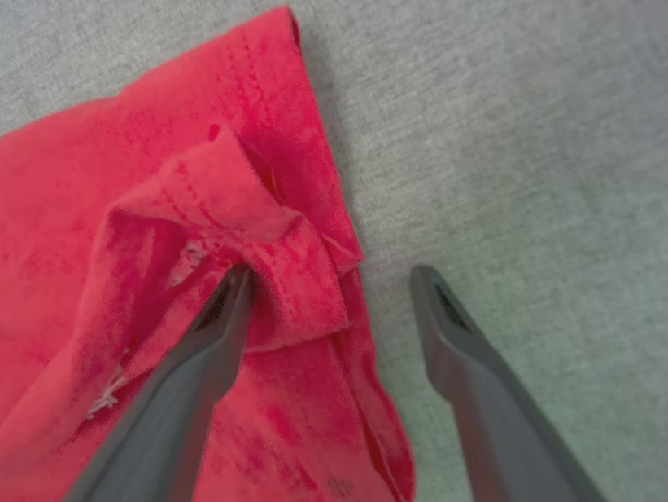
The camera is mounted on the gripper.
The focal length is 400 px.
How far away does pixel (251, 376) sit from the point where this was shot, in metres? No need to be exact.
Roughly 0.11m
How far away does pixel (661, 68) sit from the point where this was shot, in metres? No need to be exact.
Roughly 0.09m
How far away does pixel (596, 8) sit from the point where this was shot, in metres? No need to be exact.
Roughly 0.09m
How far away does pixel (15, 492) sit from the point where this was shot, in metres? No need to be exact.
Roughly 0.13m
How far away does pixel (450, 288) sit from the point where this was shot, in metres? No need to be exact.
Roughly 0.10m
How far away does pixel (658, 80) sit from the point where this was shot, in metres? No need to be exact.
Roughly 0.09m
